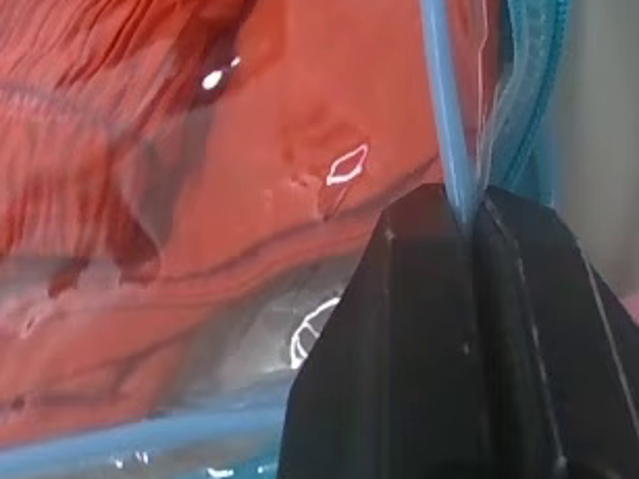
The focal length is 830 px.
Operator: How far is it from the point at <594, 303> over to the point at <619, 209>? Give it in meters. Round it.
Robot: 0.07 m
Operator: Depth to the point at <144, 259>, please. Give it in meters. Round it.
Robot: 0.14 m
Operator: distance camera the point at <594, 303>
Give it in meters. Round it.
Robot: 0.07 m
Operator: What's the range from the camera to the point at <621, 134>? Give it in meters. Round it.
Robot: 0.13 m
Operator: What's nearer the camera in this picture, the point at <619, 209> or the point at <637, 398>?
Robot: the point at <637, 398>
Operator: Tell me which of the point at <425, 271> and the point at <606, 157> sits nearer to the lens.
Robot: the point at <425, 271>
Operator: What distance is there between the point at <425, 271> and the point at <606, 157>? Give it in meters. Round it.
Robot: 0.07 m
